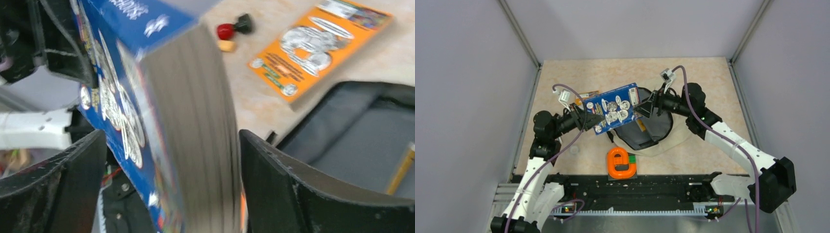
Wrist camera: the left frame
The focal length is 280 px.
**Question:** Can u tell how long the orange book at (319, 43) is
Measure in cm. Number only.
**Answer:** 20.5

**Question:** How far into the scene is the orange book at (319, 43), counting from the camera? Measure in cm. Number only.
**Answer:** 45.3

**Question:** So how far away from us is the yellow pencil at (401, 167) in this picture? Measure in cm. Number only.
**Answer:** 31.5

